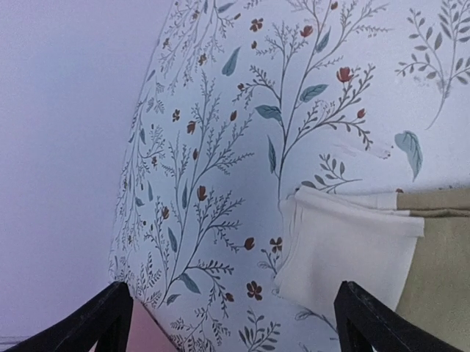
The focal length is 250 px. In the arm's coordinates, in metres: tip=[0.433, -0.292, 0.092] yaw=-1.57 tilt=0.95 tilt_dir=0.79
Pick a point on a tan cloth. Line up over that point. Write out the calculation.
Tan cloth: at (435, 301)
Where the gripper would land: (319, 266)
Gap right in the picture ≈ 0.076 m
Gap up in the picture ≈ -0.018 m
Picture right, in the arm's axes = (cos(yaw), sin(yaw)) = (cos(-1.57), sin(-1.57)) = (0.001, -1.000)
Picture up, in the arm's axes = (-sin(yaw), cos(yaw)) = (1.000, 0.001)
Move = gap right × picture right + gap up × picture up = 0.076 × (0.001, -1.000) + (-0.018) × (1.000, 0.001) = (-0.018, -0.076) m
New position = tip + move = (0.433, -0.292) + (-0.018, -0.076) = (0.415, -0.368) m
Distance to move = √((-0.018)² + (-0.076)²) = 0.078 m
Lined up before the move (within 0.02 m)? 0.078 ≥ 0.02, so no
